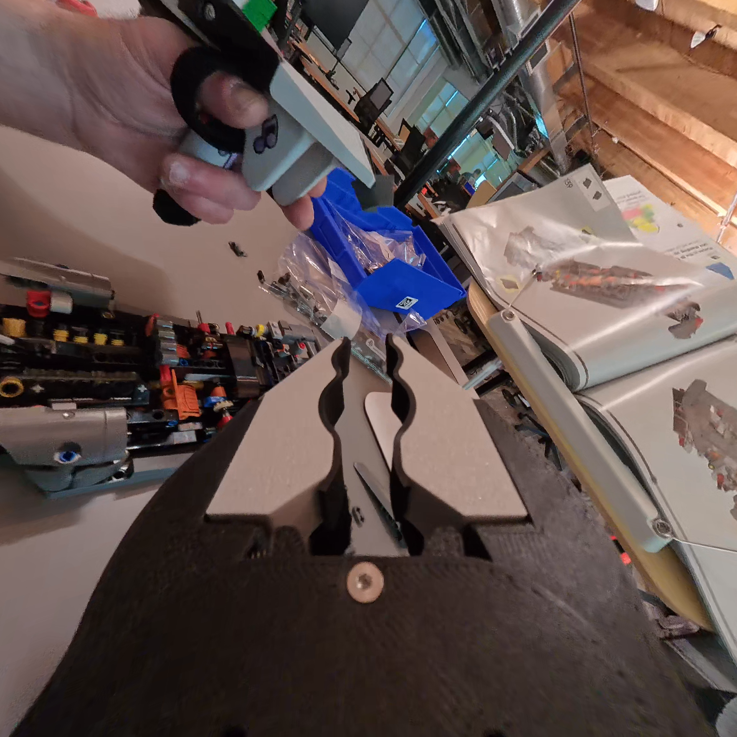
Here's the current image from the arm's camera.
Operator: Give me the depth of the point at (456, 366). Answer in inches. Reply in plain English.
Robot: In camera coordinates, the point at (456, 366) has a depth of 26.2 inches.
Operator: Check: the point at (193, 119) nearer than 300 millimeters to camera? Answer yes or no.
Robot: yes
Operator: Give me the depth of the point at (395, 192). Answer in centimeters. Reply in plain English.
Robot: The distance from the camera to the point at (395, 192) is 98.4 centimeters.
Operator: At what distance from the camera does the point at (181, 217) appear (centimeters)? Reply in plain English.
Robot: In camera coordinates, the point at (181, 217) has a depth of 21.8 centimeters.
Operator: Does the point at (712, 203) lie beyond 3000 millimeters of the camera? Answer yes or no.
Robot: yes
